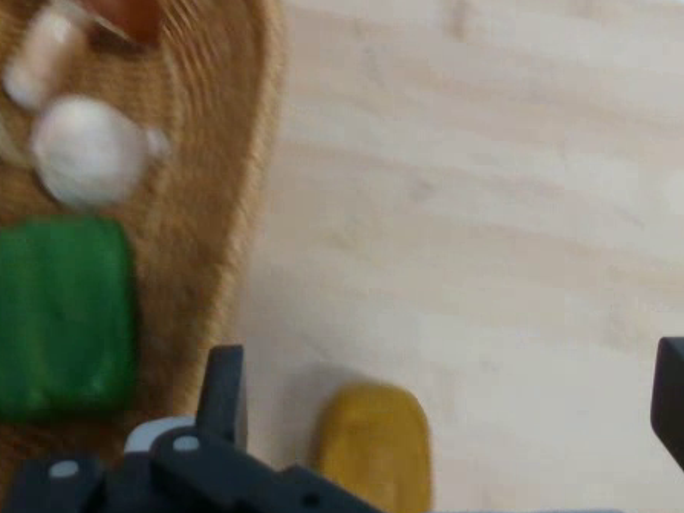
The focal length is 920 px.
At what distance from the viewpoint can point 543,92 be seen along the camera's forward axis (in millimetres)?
462

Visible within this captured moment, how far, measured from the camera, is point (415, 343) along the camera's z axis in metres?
0.423

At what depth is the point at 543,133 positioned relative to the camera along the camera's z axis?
0.456 m

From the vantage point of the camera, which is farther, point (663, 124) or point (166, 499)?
point (663, 124)

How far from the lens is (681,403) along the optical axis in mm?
174

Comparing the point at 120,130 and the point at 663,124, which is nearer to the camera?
the point at 120,130

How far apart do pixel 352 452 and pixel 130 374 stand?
91 mm

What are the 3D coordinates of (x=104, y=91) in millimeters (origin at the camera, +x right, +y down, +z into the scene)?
(-112, -78, 435)

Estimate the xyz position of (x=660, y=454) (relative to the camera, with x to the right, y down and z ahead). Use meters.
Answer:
(0.140, 0.088, 0.420)

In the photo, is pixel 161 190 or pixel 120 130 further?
pixel 161 190

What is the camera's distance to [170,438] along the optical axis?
0.136m

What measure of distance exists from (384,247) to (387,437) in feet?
0.341

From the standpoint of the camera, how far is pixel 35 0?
43.7 centimetres

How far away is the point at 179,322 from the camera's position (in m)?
0.395

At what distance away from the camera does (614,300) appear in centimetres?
43.7

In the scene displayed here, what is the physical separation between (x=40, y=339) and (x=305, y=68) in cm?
19.3

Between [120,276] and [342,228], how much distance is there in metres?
0.122

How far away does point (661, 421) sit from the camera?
18.3 cm

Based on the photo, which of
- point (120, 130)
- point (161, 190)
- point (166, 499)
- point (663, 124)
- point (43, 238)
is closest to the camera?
point (166, 499)

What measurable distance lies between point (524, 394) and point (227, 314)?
0.152 m

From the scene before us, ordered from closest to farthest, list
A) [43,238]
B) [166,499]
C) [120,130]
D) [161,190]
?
[166,499] → [43,238] → [120,130] → [161,190]

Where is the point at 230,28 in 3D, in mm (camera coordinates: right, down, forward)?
(-50, -101, 411)

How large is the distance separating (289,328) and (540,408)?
0.386 ft
